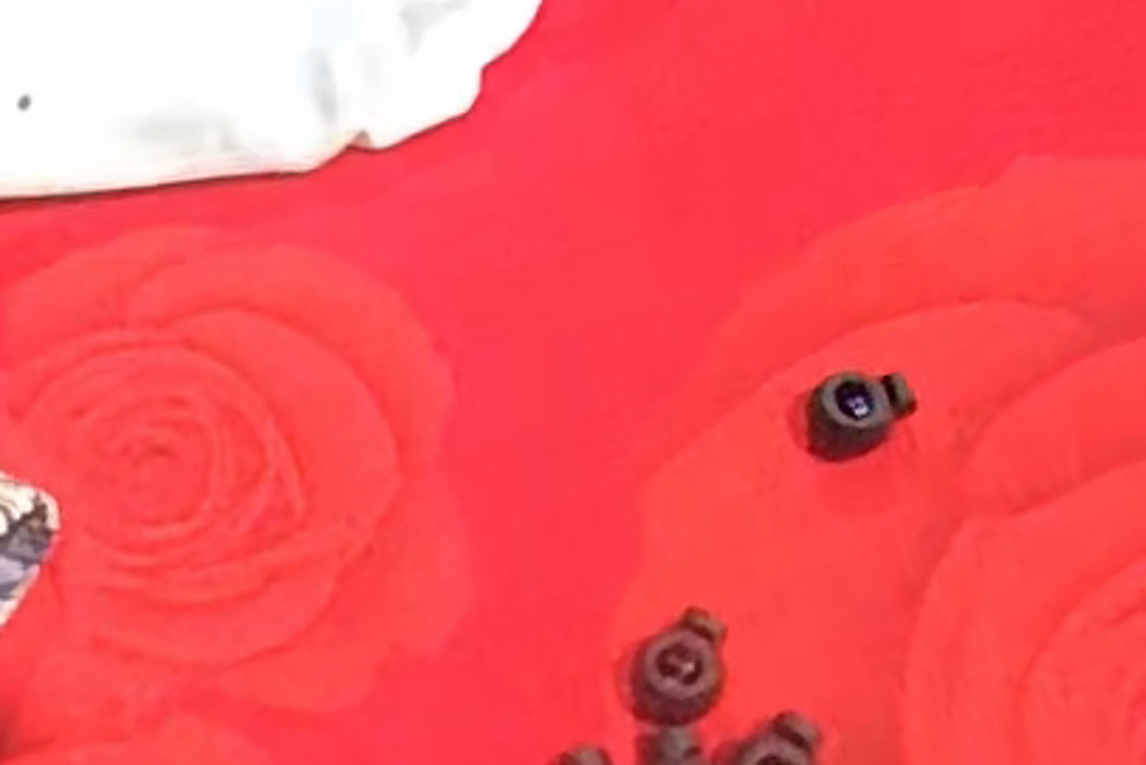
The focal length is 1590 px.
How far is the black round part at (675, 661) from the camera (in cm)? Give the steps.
Edges: (690, 609), (690, 725)
Actual size: about 2.0 cm
Size in the image = 725 - 609 = 116 px
Depth = focal length * actual size / size in the image = 1590 * 2.0 / 116 = 27.4 cm
